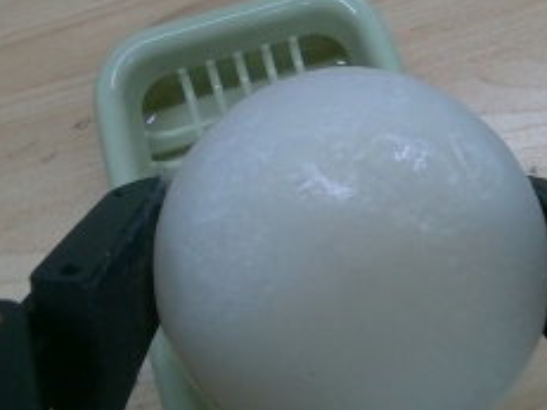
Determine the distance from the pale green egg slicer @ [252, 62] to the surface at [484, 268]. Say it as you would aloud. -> Ten centimetres.
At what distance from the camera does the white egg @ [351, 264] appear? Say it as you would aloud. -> Seven centimetres.
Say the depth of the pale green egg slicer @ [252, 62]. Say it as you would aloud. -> Sixteen centimetres.
